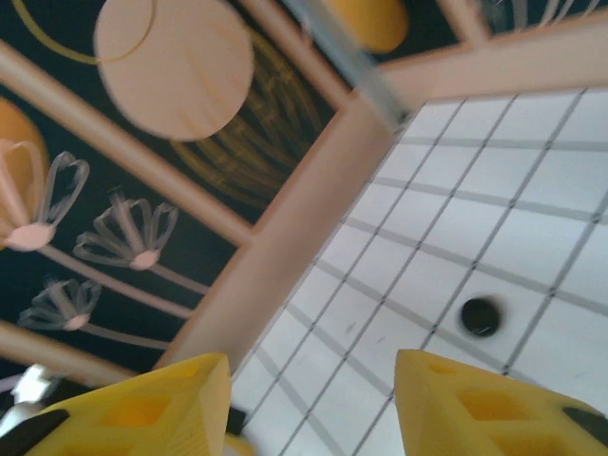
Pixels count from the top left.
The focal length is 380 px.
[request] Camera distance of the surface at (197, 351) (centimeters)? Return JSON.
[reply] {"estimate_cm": 74.0}
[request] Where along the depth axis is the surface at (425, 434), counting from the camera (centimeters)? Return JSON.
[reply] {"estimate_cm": 7.1}
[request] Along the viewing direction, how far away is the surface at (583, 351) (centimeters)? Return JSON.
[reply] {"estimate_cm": 36.0}
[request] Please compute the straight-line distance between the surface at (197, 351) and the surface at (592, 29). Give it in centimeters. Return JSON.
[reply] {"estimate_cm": 79.6}
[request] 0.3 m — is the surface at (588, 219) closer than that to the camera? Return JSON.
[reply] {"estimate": false}
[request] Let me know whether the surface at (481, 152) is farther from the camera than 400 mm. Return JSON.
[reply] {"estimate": true}
